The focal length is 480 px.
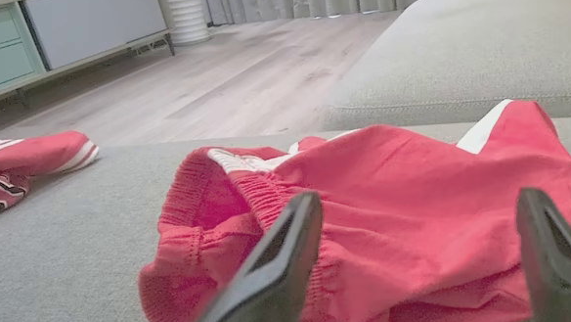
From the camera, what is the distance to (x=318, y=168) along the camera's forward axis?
0.259 meters

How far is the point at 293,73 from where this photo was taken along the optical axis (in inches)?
95.11

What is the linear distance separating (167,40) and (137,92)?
101.5 centimetres

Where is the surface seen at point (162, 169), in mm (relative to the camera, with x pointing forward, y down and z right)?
(505, 9, -113)

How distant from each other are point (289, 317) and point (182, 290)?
0.178 metres

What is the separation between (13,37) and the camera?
247.1 cm

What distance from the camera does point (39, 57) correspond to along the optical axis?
8.477 feet

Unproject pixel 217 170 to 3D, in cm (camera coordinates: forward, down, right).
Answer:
(26.5, 0.5, -3.3)

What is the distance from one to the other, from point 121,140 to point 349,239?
1856 millimetres

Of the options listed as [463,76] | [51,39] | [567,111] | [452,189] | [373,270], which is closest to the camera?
[373,270]

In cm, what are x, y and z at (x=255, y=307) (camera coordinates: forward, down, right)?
(8.1, 2.4, -0.5)

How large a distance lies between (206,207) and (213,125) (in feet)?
5.463

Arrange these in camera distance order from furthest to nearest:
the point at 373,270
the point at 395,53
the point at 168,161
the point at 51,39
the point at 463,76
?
the point at 51,39 → the point at 395,53 → the point at 463,76 → the point at 168,161 → the point at 373,270

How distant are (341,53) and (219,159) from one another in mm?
2503

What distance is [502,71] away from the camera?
26.26 inches

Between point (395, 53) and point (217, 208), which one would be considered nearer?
point (217, 208)

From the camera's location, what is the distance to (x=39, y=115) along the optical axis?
2.536 m

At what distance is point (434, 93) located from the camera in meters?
0.680

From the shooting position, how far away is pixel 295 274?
3.56 inches

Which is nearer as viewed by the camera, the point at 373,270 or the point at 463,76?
the point at 373,270

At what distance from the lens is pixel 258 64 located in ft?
9.083

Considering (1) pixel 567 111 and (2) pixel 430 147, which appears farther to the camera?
(1) pixel 567 111

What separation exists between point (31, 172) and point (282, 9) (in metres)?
3.957
